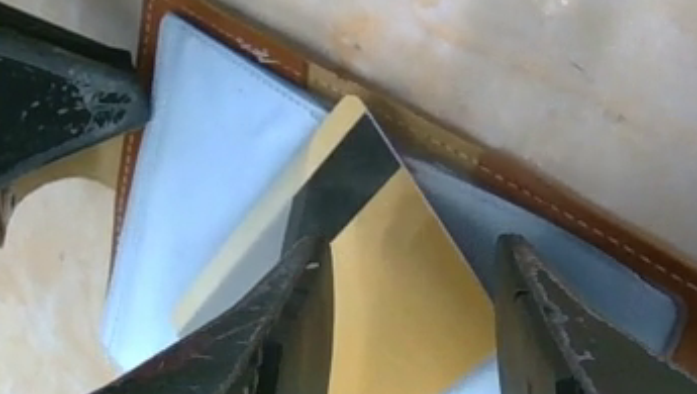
is point <77, 73> nearer to camera compared to point <655, 87>
No
please estimate depth for point <613, 334>
Answer in inches.
4 in
Point <330, 1> — depth (inches)?
7 in
So how far is point <308, 41> from point <140, 27> (inches)?
2 in
Please verify whether the lens is less than 4 in from point <140, 27>.
No
Straight-line distance, point <77, 73> to point <613, 334> (inches)?
6 in
